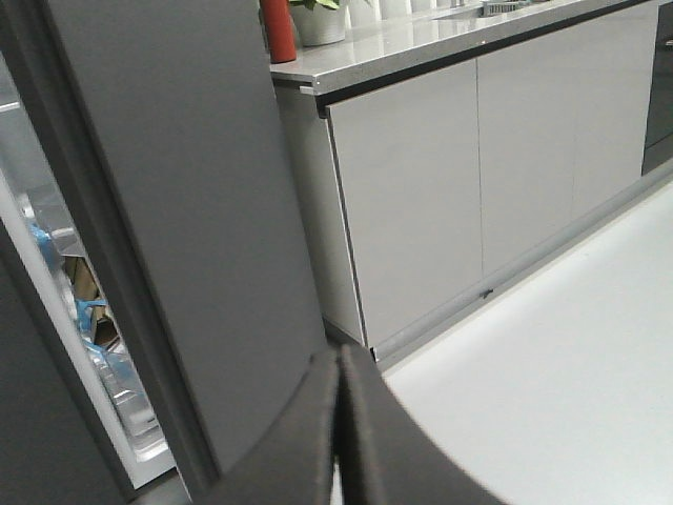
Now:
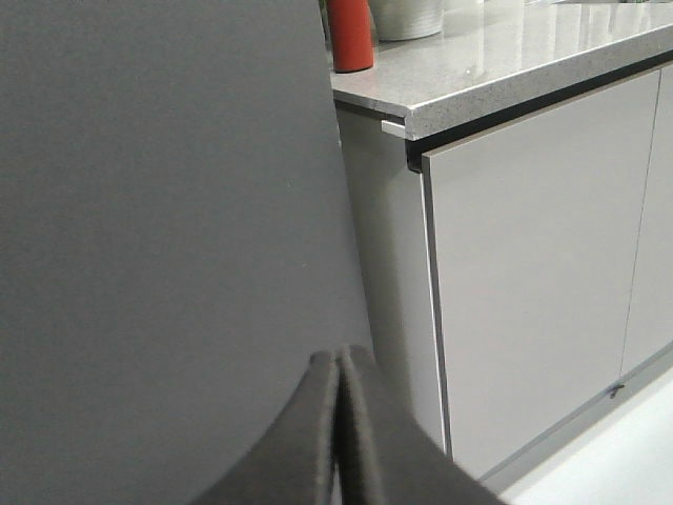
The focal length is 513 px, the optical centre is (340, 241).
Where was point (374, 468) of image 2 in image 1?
on the gripper
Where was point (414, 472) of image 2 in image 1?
on the gripper
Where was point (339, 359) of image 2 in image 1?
on the gripper
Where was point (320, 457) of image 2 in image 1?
on the gripper
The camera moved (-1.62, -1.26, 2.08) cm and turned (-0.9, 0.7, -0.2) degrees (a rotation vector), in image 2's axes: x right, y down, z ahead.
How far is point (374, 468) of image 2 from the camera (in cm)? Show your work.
Same point in image 1: it moves with the camera, so can't triangulate
Depth ≈ 7.0 cm
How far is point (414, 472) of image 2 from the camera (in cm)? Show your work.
Same point in image 1: it moves with the camera, so can't triangulate
Depth ≈ 6.9 cm
